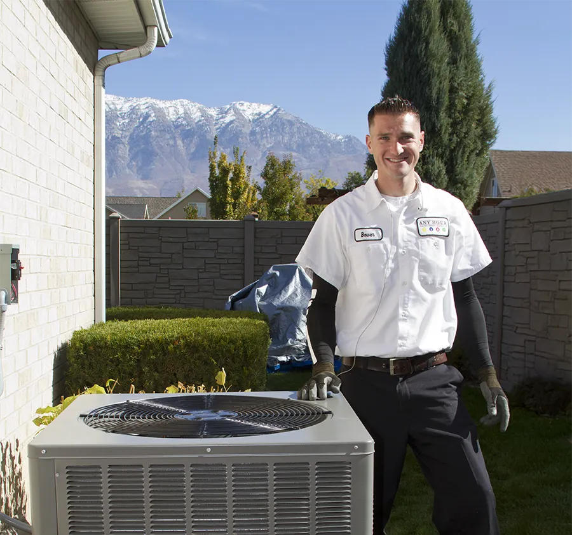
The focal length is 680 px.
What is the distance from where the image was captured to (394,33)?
13648 mm

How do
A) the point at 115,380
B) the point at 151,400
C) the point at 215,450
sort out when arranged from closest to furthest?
the point at 215,450, the point at 151,400, the point at 115,380

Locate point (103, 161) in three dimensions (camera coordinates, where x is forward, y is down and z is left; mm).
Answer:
(5469, -856, 1469)

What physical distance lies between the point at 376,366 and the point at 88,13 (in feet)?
12.7

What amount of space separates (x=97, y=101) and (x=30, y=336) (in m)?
2.41

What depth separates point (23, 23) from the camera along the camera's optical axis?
3.59 metres

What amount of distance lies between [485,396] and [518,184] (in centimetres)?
2730

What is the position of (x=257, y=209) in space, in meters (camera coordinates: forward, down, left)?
(37.22, -3.21, 1.59)

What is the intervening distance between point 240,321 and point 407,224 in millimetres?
2988

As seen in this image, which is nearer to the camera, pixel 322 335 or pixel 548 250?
pixel 322 335

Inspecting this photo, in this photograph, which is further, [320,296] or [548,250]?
[548,250]

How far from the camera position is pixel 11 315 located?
131 inches

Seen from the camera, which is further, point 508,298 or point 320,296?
point 508,298

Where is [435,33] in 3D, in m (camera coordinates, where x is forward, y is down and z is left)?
(13.33, -4.60, -2.93)

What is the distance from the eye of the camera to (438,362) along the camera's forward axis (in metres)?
2.48

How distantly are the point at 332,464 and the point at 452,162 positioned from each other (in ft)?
41.0

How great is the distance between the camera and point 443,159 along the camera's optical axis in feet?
43.5

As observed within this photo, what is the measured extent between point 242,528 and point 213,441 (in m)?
0.21

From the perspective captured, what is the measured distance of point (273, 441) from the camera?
1.52m

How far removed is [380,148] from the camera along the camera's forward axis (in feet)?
8.21

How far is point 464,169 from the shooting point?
43.6ft

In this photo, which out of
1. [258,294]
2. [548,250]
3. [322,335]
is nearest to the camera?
[322,335]

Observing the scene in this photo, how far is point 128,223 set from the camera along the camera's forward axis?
1013 centimetres
